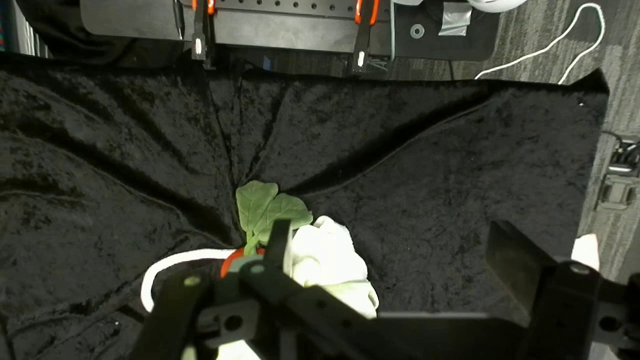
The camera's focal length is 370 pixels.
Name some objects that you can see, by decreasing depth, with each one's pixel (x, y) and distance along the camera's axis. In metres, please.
1. white cable: [146, 297], 0.587 m
2. metal washer: [417, 31], 0.524 m
3. silver tape piece: [456, 16], 0.515 m
4. white cloth: [323, 254], 0.513 m
5. orange black clamp: [203, 38], 0.500 m

